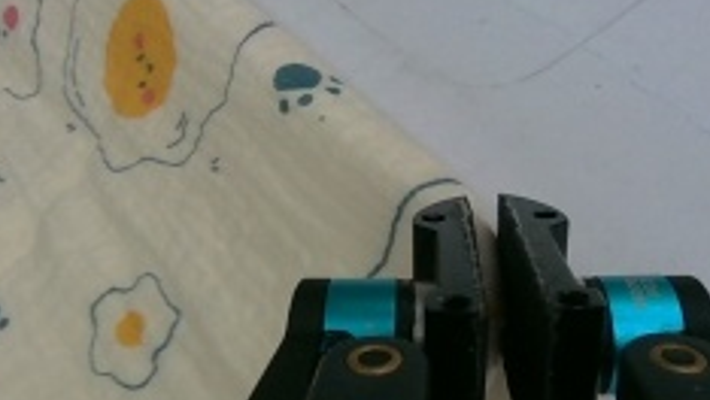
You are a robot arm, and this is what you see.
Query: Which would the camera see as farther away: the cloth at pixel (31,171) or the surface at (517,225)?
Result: Looking at the cloth at pixel (31,171) and the surface at (517,225), the one further back is the cloth at pixel (31,171).
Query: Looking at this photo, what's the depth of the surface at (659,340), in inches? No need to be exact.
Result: Relative to the camera, the surface at (659,340) sits at a depth of 3 in.
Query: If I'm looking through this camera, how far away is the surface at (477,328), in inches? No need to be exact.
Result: The surface at (477,328) lies at roughly 3 in from the camera.
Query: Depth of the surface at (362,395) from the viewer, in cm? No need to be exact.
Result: The surface at (362,395) is at a depth of 6 cm.
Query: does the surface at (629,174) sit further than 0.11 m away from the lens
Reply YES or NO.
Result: YES
